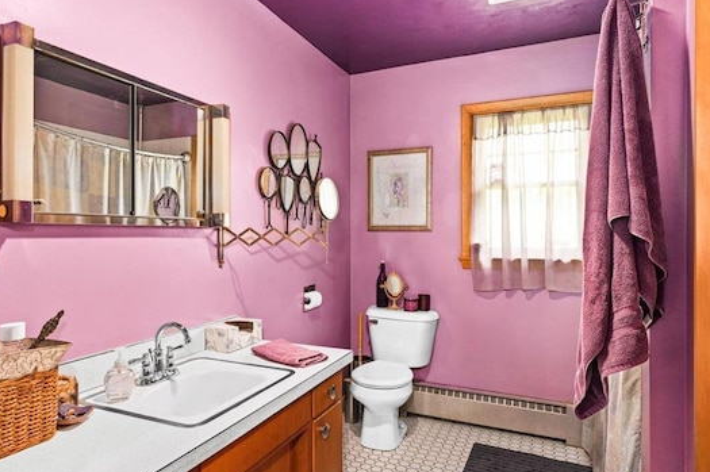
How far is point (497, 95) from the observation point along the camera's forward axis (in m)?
3.17

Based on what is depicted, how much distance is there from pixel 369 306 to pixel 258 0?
83.3 inches

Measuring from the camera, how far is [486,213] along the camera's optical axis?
3.17m

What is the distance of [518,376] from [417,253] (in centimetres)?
104

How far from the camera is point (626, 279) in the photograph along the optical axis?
109 cm

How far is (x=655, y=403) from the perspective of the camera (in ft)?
3.85

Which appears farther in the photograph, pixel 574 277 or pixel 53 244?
pixel 574 277

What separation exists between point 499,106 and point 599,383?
233 cm

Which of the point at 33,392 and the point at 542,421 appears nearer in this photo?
the point at 33,392

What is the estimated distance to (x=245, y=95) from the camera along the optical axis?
232cm

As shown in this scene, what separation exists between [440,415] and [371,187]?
1.68 m

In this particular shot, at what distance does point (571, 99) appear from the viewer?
2977mm

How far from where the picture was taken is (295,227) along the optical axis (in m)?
2.77

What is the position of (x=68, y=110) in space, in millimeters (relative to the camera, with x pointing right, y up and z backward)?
(-873, 383, -1402)

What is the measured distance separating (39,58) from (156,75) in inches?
19.5

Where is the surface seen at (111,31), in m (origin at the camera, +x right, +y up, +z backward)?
(-0.83, 0.70, -1.58)

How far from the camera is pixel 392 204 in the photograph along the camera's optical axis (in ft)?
11.3

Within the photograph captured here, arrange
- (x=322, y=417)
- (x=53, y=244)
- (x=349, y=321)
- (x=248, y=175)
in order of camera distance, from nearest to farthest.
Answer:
(x=53, y=244) → (x=322, y=417) → (x=248, y=175) → (x=349, y=321)

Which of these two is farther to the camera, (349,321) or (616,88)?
(349,321)

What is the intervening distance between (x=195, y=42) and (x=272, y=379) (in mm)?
1418

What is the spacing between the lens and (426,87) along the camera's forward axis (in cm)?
335

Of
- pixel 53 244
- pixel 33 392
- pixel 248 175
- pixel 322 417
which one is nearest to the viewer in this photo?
pixel 33 392

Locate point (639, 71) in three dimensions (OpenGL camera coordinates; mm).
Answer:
(666, 388, -1149)
